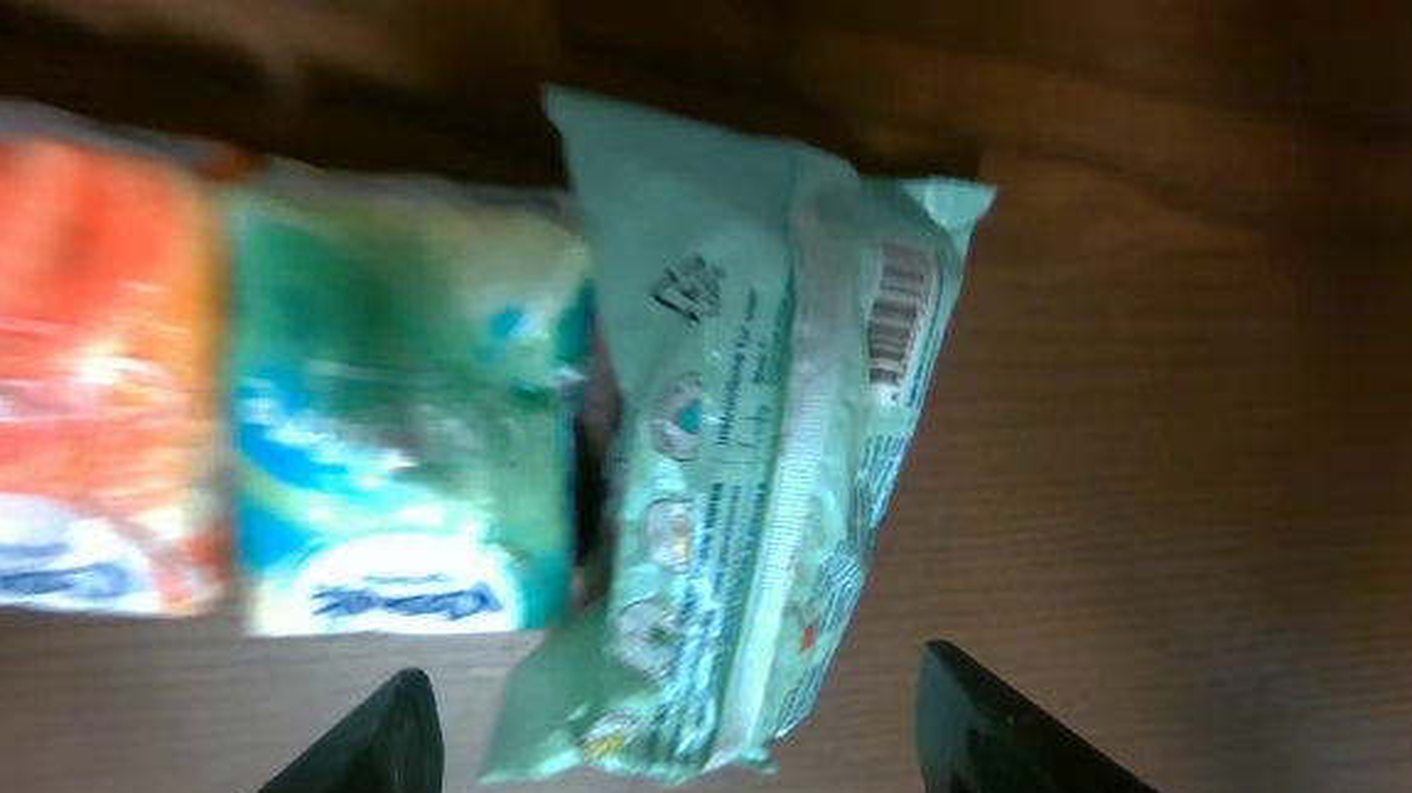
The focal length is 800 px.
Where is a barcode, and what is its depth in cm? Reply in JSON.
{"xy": [904, 290], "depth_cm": 13.2}
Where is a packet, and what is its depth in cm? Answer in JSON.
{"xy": [774, 261], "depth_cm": 11.4}
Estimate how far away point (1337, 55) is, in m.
0.15
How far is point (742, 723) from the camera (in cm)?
13.6
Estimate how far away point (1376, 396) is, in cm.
18.6
